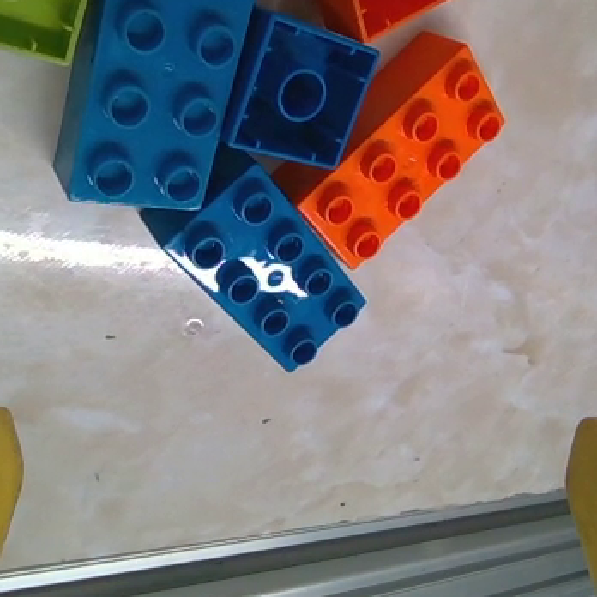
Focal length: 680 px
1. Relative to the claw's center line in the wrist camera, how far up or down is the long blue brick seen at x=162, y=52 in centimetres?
The vertical component of the long blue brick seen at x=162, y=52's offset from the gripper axis, in the wrist image, is 3.7 centimetres up.
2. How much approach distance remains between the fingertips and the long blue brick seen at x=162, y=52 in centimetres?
In the pointing direction, the distance still to close between the jaws and the long blue brick seen at x=162, y=52 is 7.2 centimetres.
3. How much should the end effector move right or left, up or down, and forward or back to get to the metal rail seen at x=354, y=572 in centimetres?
In the end effector's own frame, reaching the metal rail seen at x=354, y=572 takes a move of 2.7 centimetres right, 20.9 centimetres down and 12.7 centimetres forward.
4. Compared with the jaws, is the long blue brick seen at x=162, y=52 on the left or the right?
With respect to the fingers, the long blue brick seen at x=162, y=52 is located on the left.
